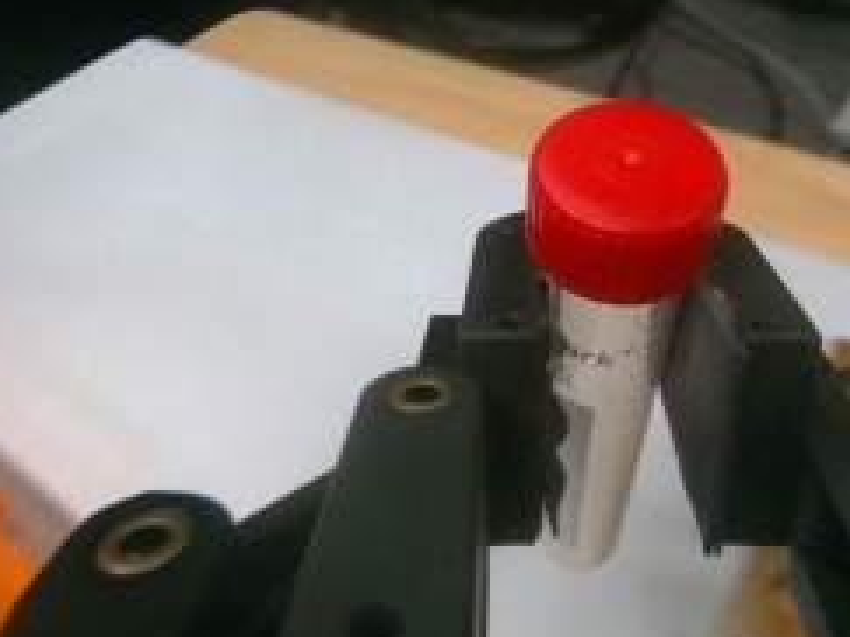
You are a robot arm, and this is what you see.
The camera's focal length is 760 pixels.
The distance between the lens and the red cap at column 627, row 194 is 2.7 in.
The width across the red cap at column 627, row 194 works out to 0.7 in.
